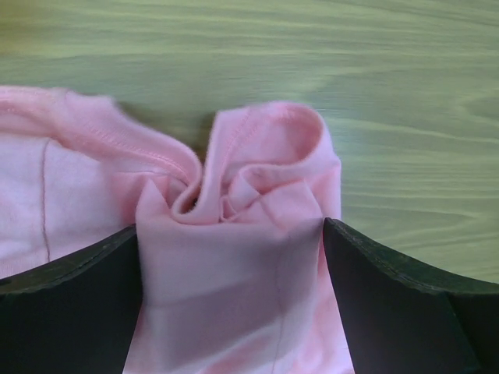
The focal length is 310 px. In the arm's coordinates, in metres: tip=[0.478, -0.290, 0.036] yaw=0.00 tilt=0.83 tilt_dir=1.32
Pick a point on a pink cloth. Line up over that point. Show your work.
Pink cloth: pixel (239, 301)
Where the gripper would land: (239, 224)
Offset right in the picture ≈ -0.003 m
Offset up in the picture ≈ -0.034 m
Picture right, in the arm's axes = (cos(yaw), sin(yaw)) = (cos(0.00), sin(0.00)) = (1.000, 0.000)
Picture up, in the arm's axes = (-sin(yaw), cos(yaw)) = (0.000, 1.000)
Move = offset right × picture right + offset up × picture up = -0.003 × (1.000, 0.000) + (-0.034) × (0.000, 1.000) = (-0.003, -0.034) m
Target = tip + move = (0.478, -0.290) + (-0.003, -0.034) = (0.475, -0.324) m
Distance to move = √((-0.003)² + (-0.034)²) = 0.034 m
Already lined up (within 0.02 m)? 0.034 ≥ 0.02, so no
